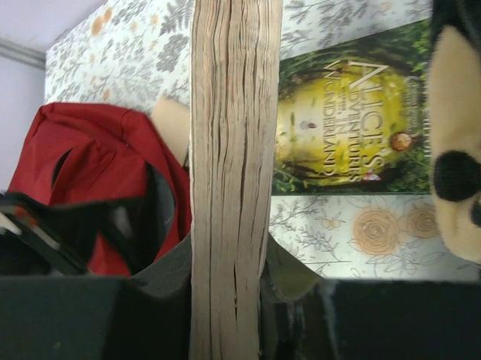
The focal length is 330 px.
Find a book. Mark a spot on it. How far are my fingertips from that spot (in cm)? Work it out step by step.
Where the fingertips would meet: at (230, 223), depth ≈ 14.9 cm
Book: at (352, 127), depth ≈ 30.9 cm
Ahead = object depth - fingertip depth = 30.9 - 14.9 = 16.0 cm
Right of the fingertips ≈ 11.5 cm
Down from the fingertips ≈ -7.2 cm
Distance = √(ahead² + right² + down²) = √(16.0² + 11.5² + (-7.2)²) = 21.0 cm
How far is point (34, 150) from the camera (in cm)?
52.5
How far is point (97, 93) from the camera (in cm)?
63.5
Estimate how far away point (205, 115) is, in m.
0.078
